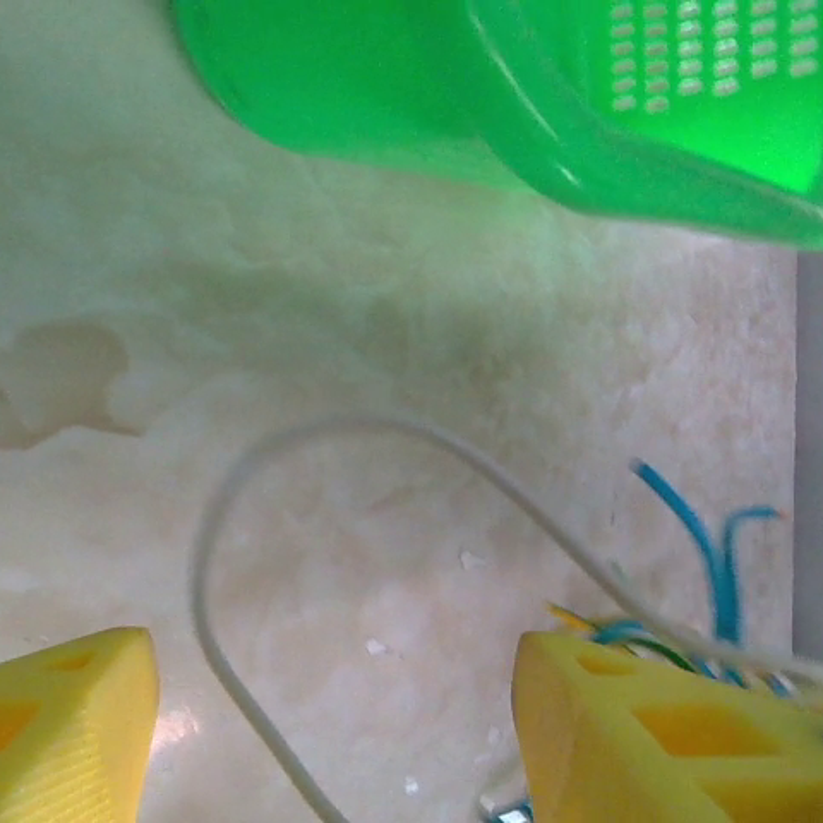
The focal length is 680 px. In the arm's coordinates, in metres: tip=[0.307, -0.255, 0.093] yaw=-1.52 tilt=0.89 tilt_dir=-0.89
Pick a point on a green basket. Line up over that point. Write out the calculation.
Green basket: pixel (720, 115)
Where the gripper would land: (88, 575)
Offset right in the picture: about 0.216 m
Offset up in the picture: about 0.153 m
Picture right, in the arm's axes = (cos(yaw), sin(yaw)) = (cos(-1.52), sin(-1.52)) = (0.051, -0.999)
Picture up, in the arm's axes = (-sin(yaw), cos(yaw)) = (0.999, 0.051)
Move = offset right * picture right + offset up * picture up = 0.216 * (0.051, -0.999) + 0.153 * (0.999, 0.051) = (0.164, -0.208) m
Goal = tip + move = (0.307, -0.255) + (0.164, -0.208) = (0.471, -0.463) m
Length of the move = sqrt(0.164^2 + (-0.208)^2) = 0.265 m
Lined up already (within 0.02 m)? 0.265 >= 0.02, so no
